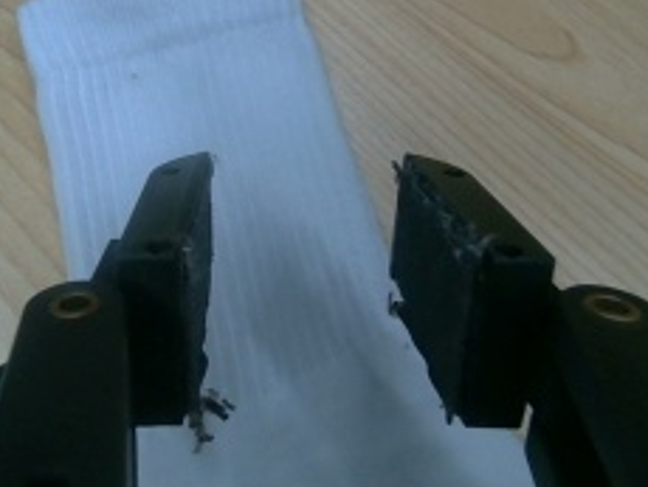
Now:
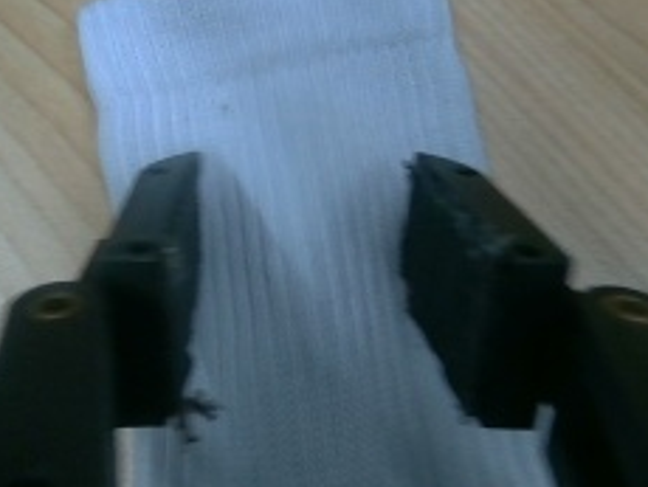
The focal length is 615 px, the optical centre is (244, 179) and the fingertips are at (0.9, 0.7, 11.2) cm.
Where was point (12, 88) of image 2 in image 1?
out of view
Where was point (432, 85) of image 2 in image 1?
[290, 51]
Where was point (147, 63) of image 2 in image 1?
[73, 44]
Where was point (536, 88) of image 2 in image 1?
[377, 43]
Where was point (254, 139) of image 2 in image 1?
[159, 101]
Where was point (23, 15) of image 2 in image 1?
out of view
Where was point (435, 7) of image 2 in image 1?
out of view
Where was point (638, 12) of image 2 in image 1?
out of view
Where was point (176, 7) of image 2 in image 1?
[93, 2]
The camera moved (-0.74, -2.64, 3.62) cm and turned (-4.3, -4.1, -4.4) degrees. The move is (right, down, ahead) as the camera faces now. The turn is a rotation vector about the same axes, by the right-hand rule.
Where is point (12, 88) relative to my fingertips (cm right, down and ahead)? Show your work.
Same point in image 1: out of view, so can't triangulate
Estimated depth ~ 12.3 cm
Right of the camera = (x - centre x) * depth / focal length = (12 - 244) * 12.3 / 615 = -4.6 cm
Down from the camera = (y - centre y) * depth / focal length = (88 - 179) * 12.3 / 615 = -1.8 cm
From the fingertips = (right, down, depth) - fingertips = (-4.6, -1.8, 12.3) - (0.9, 0.7, 11.2) = (-5.5, -2.5, 1.1) cm
Between the fingers? no
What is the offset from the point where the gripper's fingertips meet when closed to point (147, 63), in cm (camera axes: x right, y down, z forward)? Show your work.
Same point in image 1: (73, 44)
Lens distortion: small
Without the rotation = (73, 44) rotated by (4.3, 4.1, 4.4) degrees = (129, -14)
Disparity in y = -14 - 63 = -77 px
Pixels from centre = -14 - 179 = -193 px
Depth = (focal length * move down - pixels from centre * move ahead) / disparity = (615 * (-2.64) - (-193) * 3.62) / (-77) = (-1623.6 - (-698.66)) / (-77) = -924.94 / (-77) = 12.0 cm
Right of the camera = (x - centre x) * depth / focal length = (147 - 244) * 12.0 / 615 = -1.9 cm
Down from the camera = (y - centre y) * depth / focal length = (63 - 179) * 12.0 / 615 = -2.3 cm
From the fingertips = (right, down, depth) - fingertips = (-1.9, -2.3, 12.0) - (0.9, 0.7, 11.2) = (-2.8, -3.0, 0.8) cm
Between the fingers? no
